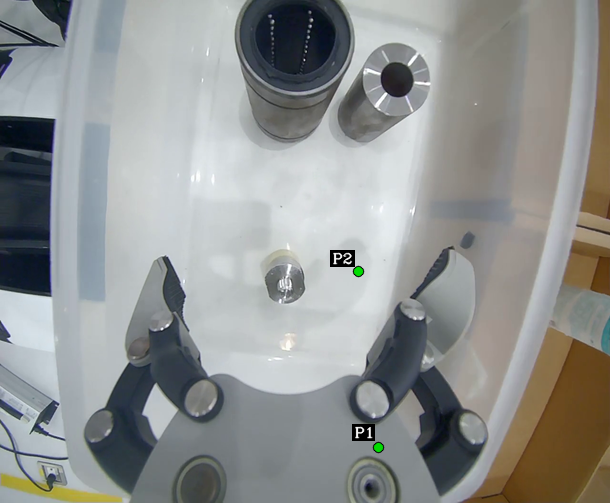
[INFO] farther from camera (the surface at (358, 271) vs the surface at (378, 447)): the surface at (358, 271)
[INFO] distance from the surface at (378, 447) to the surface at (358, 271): 14cm
